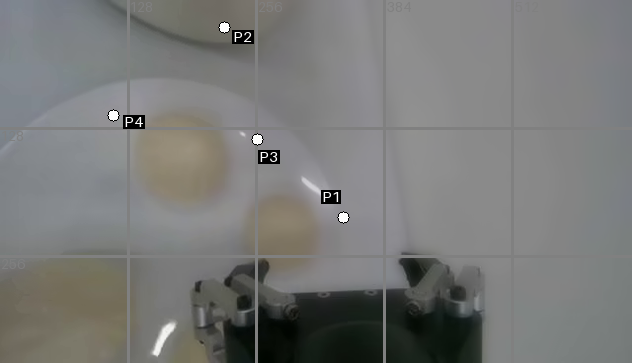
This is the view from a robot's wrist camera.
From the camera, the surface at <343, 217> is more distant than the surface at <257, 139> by 7.9 centimetres.
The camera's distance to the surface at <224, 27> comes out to 33.5 centimetres.
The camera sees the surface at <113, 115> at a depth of 27.2 centimetres.
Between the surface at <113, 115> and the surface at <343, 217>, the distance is 28.9 centimetres.
